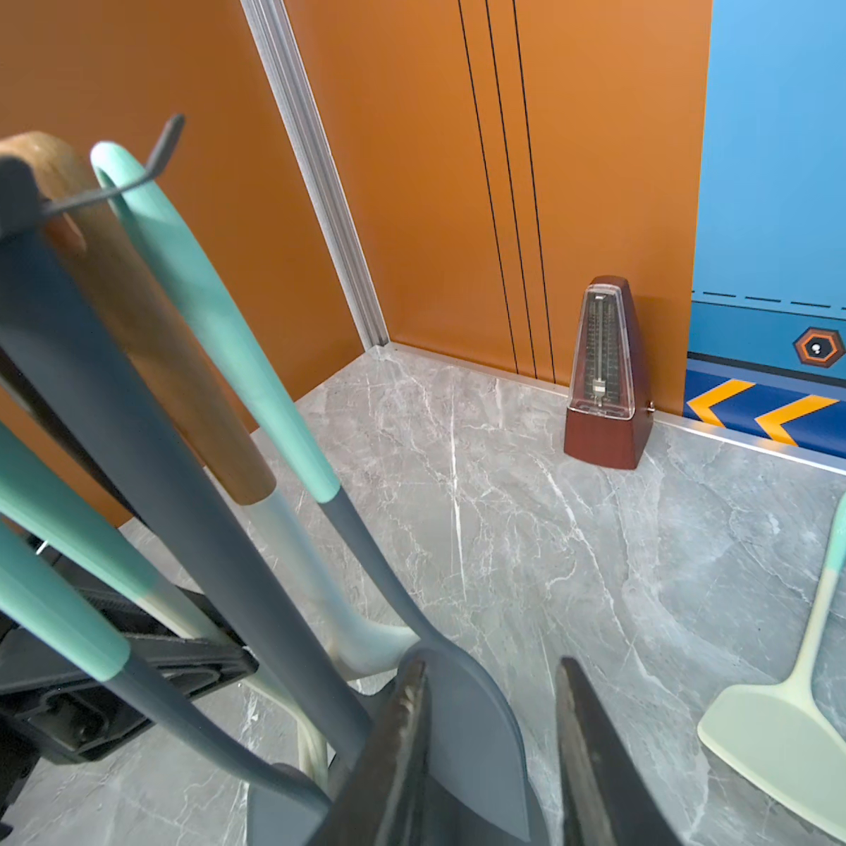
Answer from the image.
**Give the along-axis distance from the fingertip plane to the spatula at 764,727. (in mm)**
about 146 millimeters

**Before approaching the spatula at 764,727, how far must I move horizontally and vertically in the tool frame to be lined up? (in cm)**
19 centimeters to the right; 25 centimeters down

